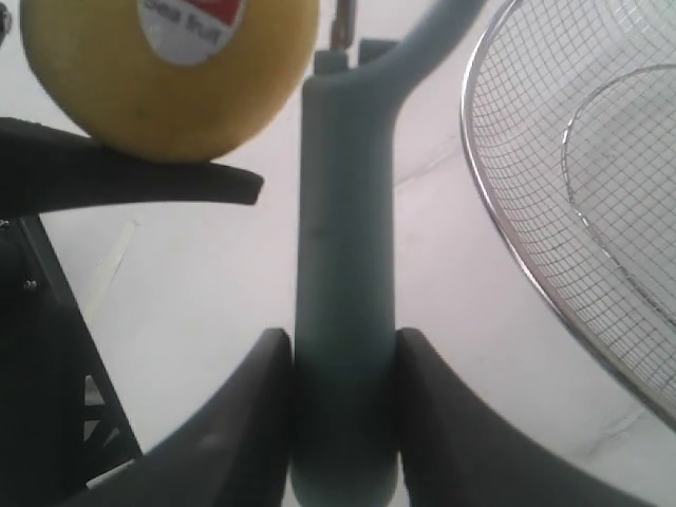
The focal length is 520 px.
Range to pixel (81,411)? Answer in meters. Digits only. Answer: 0.447
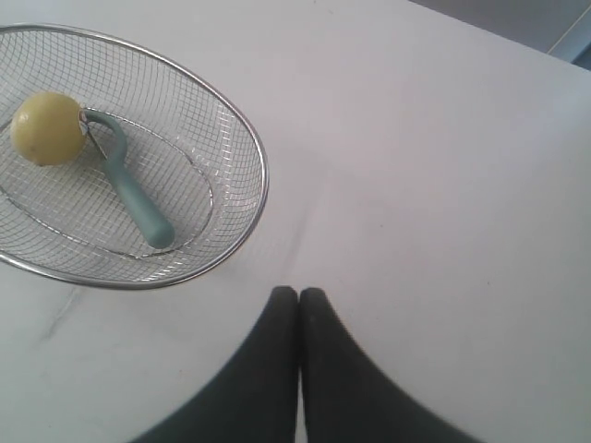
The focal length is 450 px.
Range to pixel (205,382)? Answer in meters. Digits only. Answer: 0.369
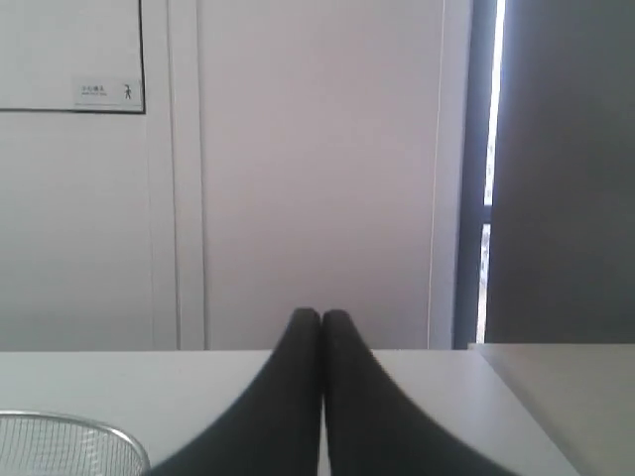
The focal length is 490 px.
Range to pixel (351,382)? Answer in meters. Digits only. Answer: 0.083
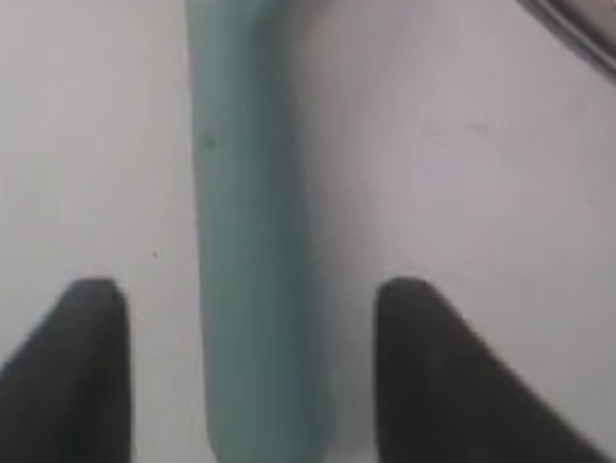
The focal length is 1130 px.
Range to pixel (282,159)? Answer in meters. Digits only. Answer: 0.214
